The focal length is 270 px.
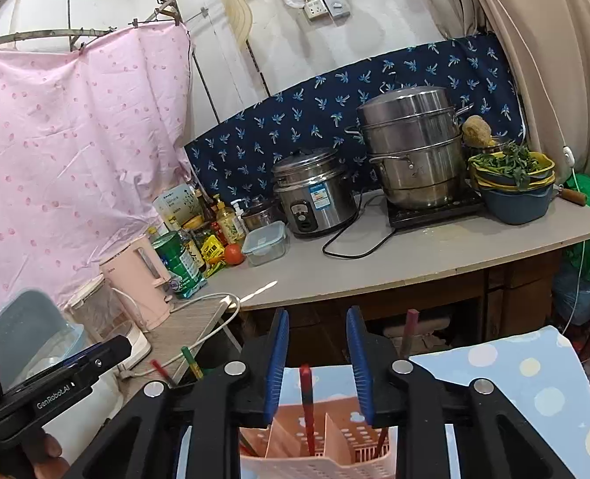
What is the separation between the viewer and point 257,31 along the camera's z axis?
94.7 cm

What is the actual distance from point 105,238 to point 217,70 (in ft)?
2.92

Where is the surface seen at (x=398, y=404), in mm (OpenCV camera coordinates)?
(26, 43, 57)

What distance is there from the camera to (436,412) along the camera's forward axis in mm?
49

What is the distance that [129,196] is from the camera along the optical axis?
89.8cm

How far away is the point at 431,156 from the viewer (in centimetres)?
59.8

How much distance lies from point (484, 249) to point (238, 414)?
609 millimetres

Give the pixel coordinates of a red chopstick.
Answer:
[306,393]

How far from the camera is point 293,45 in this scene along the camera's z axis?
95.1 centimetres

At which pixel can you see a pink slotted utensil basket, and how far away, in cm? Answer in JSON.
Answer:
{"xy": [315, 467], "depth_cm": 18.8}

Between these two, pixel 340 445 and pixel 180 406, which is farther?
pixel 340 445

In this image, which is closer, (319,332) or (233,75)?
(319,332)

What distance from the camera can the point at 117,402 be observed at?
0.41m

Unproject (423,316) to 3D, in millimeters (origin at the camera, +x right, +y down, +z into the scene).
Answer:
(510, 307, 968)

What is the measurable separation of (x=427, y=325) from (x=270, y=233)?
71.0 cm

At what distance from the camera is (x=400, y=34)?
0.81 meters

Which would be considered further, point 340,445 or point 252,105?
point 252,105

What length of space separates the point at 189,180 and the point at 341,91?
80.9 centimetres

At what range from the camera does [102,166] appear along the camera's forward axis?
30.18 inches
